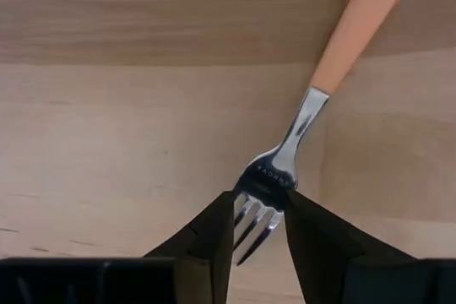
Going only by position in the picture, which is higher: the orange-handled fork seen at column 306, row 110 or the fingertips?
the orange-handled fork seen at column 306, row 110
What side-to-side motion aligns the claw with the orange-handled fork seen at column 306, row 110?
right by 0.021 m
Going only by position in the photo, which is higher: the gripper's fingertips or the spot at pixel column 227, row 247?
the gripper's fingertips
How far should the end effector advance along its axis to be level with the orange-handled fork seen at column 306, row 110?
~0.023 m
